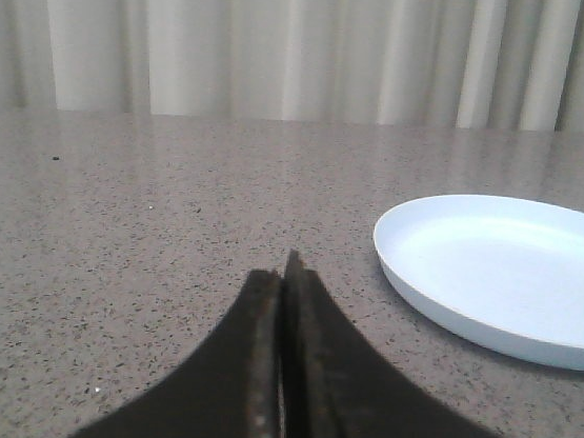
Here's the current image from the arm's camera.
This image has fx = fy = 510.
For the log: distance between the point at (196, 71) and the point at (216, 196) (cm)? 31.4 cm
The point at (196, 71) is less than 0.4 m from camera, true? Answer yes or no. no
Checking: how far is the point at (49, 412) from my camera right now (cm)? 21.3 cm
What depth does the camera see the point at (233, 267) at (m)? 0.324 m
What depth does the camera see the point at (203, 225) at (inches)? 14.9 in
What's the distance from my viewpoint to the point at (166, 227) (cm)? 37.1 cm
